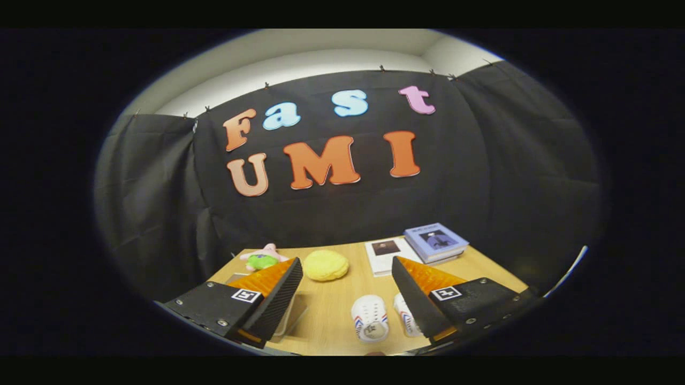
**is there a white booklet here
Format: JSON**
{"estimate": true}

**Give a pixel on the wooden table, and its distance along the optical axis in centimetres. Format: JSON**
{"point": [332, 304], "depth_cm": 43.2}

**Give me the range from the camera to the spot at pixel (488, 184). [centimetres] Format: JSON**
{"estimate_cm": 83.9}

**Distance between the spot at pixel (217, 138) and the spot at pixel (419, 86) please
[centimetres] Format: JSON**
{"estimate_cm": 127.8}

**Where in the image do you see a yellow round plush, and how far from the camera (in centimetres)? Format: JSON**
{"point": [325, 266], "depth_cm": 52.2}

